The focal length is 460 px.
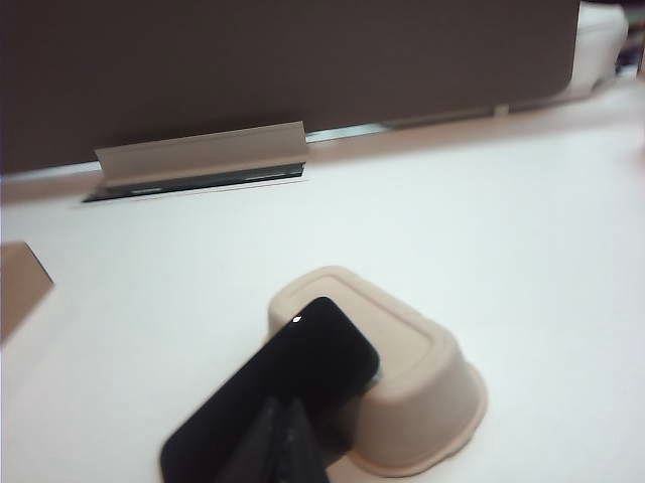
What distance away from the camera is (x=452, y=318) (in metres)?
0.396

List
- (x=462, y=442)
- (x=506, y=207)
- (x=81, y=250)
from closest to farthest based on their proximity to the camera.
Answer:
(x=462, y=442), (x=506, y=207), (x=81, y=250)

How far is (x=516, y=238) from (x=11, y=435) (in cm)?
49.2

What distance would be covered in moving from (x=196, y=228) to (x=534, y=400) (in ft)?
1.495

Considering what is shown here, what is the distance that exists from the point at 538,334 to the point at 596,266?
0.109 m

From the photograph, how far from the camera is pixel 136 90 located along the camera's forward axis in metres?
0.767

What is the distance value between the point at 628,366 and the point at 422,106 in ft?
1.789

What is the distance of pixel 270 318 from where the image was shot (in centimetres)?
36.6

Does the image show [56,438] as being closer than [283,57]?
Yes

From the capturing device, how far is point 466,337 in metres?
0.375

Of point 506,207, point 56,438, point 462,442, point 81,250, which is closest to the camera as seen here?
point 462,442

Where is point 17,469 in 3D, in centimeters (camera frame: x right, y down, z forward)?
(-23.3, 17.3, 34.2)

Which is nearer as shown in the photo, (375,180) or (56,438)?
(56,438)

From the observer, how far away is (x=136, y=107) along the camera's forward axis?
0.785 meters

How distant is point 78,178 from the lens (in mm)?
864

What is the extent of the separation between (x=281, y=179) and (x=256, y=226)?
0.451 feet

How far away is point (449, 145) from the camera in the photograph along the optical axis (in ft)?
2.340

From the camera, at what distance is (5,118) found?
808 millimetres

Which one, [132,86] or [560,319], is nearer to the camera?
[560,319]

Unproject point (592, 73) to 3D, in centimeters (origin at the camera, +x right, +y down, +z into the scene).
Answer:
(44.8, -28.3, 78.2)

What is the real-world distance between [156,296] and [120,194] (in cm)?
33.5

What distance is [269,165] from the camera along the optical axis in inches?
30.28

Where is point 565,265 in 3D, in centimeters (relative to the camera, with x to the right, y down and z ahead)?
(22.2, 2.4, 43.1)
